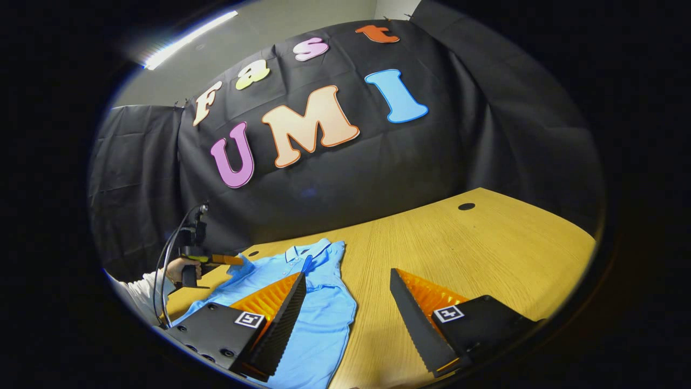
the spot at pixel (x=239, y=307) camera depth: 2.8 in
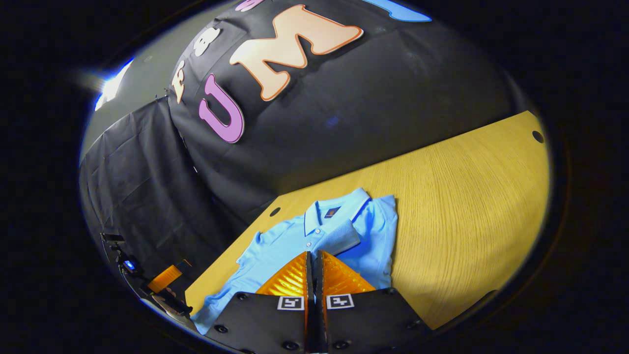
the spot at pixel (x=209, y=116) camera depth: 19.6 in
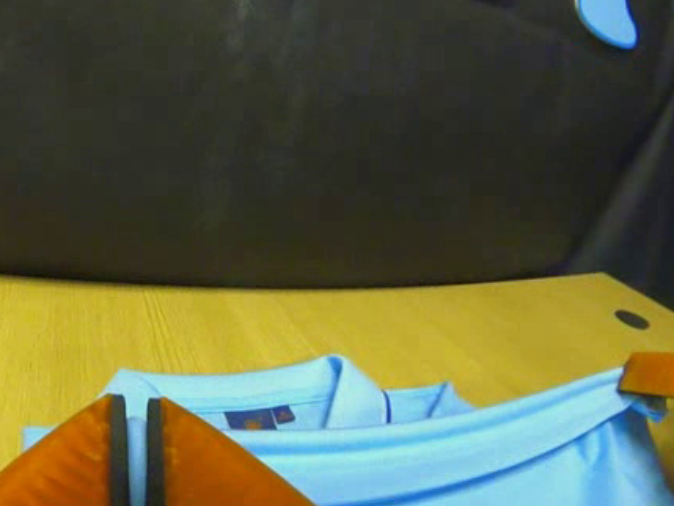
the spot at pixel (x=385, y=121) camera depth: 16.0 in
